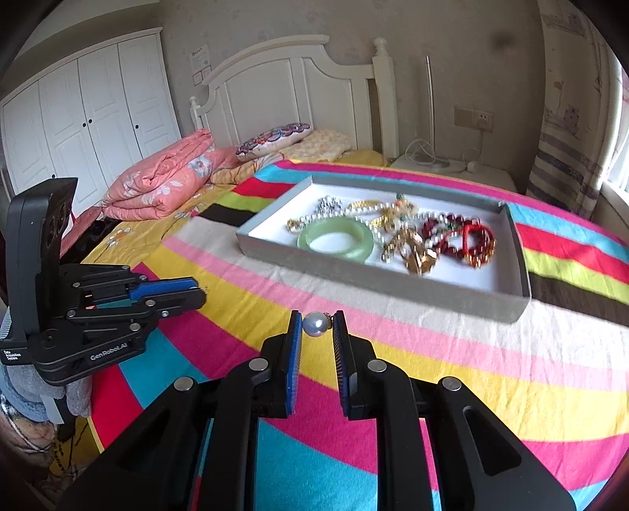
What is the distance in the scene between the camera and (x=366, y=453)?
0.344 ft

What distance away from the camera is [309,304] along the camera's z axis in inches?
8.01

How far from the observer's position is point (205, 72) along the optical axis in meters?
1.248

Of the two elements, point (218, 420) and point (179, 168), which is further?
point (179, 168)

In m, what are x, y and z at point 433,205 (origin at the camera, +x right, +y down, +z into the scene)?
(0.152, -0.070, 0.284)

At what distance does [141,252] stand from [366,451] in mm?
862

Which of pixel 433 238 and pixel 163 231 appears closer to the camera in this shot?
pixel 433 238

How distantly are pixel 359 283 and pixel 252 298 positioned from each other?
3.86 inches

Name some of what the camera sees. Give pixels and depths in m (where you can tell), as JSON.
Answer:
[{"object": "pearl", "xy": [315, 323], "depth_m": 0.119}, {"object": "bangle", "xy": [336, 239]}, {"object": "tray", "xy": [393, 289], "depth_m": 0.186}, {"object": "blanket", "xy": [472, 374], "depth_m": 0.127}]

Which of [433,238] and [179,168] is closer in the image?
[433,238]

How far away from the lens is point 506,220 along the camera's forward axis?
217 millimetres

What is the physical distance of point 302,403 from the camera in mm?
137

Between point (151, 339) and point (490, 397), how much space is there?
291 millimetres

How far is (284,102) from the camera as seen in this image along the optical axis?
1.102m

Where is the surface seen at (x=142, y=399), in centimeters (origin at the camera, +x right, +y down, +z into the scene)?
(-14.7, 11.9, 14.0)

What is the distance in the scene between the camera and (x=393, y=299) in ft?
0.629

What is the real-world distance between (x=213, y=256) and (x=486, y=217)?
34.9 cm

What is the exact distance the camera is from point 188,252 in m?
0.303
